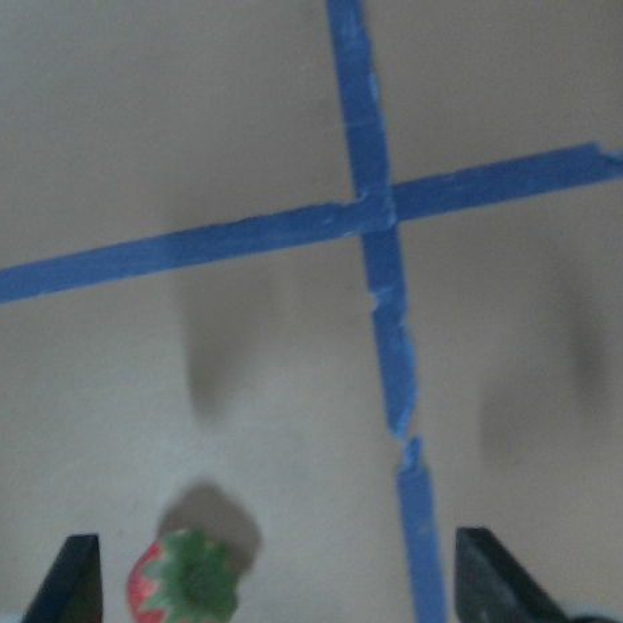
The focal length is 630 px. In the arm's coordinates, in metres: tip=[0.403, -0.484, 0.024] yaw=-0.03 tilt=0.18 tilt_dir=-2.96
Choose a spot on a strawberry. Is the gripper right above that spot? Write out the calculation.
Strawberry: pixel (182, 591)
Going straight down, the gripper lands at: (284, 505)
Gap right in the picture ≈ -0.026 m
Gap up in the picture ≈ -0.019 m
Picture right, in the arm's axes = (cos(yaw), sin(yaw)) = (cos(-0.03), sin(-0.03)) = (1.000, -0.030)
Picture up, in the arm's axes = (-sin(yaw), cos(yaw)) = (0.030, 1.000)
Move = gap right * picture right + gap up * picture up = -0.026 * (1.000, -0.030) + (-0.019) * (0.030, 1.000) = (-0.027, -0.018) m
New position = tip + move = (0.403, -0.484) + (-0.027, -0.018) = (0.376, -0.502) m
Distance to move = sqrt((-0.027)^2 + (-0.018)^2) = 0.032 m
Lined up (within 0.02 m)? 0.032 >= 0.02, so no
